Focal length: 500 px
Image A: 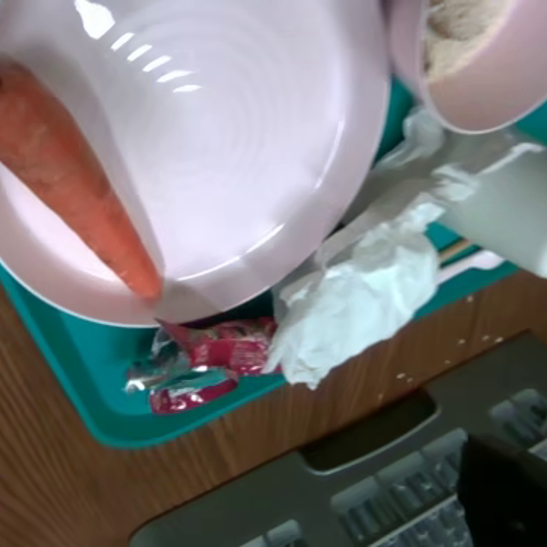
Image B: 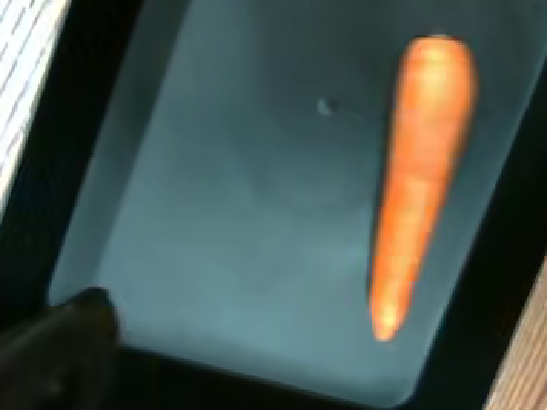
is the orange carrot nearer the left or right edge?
right
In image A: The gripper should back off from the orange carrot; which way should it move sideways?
right
